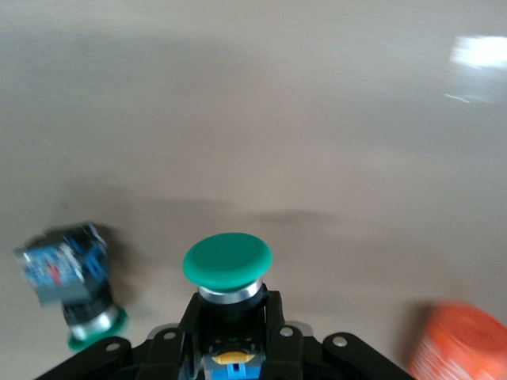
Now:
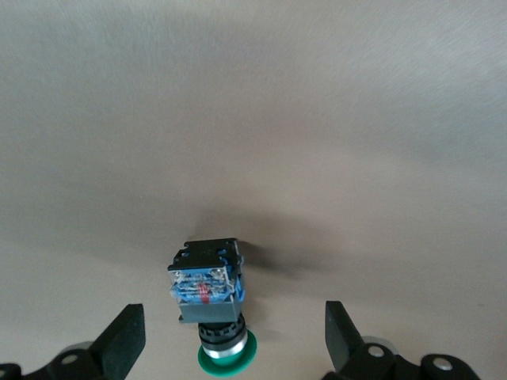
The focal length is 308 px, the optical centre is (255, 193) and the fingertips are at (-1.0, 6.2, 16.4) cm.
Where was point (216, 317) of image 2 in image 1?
[70, 296]
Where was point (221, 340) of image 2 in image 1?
[83, 318]
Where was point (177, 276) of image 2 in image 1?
[23, 259]
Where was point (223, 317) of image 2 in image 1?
[76, 295]
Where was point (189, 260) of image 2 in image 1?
[38, 243]
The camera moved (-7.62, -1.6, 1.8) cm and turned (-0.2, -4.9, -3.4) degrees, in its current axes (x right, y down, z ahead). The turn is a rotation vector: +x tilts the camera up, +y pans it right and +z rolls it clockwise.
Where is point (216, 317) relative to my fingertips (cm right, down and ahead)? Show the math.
In image 1: (70, 296)
Lens distortion: small
Corrected for the turn = (70, 296) rotated by (0.2, 4.9, 3.4) degrees = (99, 280)
Shift in x = 99 - 216 = -117 px
Pixels from centre = 99 - 255 = -156 px
Depth = (focal length × move right - pixels from centre × move ahead) / shift = (308 × (-7.62) - (-156) × 1.8) / (-117) = (-2346.96 - (-280.8)) / (-117) = -2066.16 / (-117) = 17.7 cm
Right of the camera = (x - centre x) × depth / focal length = (216 - 255) × 17.7 / 308 = -2.2 cm
Down from the camera = (y - centre y) × depth / focal length = (317 - 193) × 17.7 / 308 = 7.1 cm
From the fingertips = (right, down, depth) - fingertips = (-2.2, 7.1, 17.7) - (-1.0, 6.2, 16.4) = (-1.2, 0.9, 1.3) cm
Between the fingers? maybe
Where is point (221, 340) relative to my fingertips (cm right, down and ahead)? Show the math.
In image 1: (83, 318)
Lens distortion: small
Corrected for the turn = (83, 318) rotated by (0.2, 4.9, 3.4) degrees = (110, 302)
Shift in x = 110 - 221 = -111 px
Pixels from centre = 110 - 255 = -145 px
Depth = (focal length × move right - pixels from centre × move ahead) / shift = (308 × (-7.62) - (-145) × 1.8) / (-111) = (-2346.96 - (-261)) / (-111) = -2085.96 / (-111) = 18.8 cm
Right of the camera = (x - centre x) × depth / focal length = (221 - 255) × 18.8 / 308 = -2.1 cm
Down from the camera = (y - centre y) × depth / focal length = (340 - 193) × 18.8 / 308 = 9.0 cm
From the fingertips = (right, down, depth) - fingertips = (-2.1, 9.0, 18.8) - (-1.0, 6.2, 16.4) = (-1.1, 2.8, 2.4) cm
Between the fingers? no
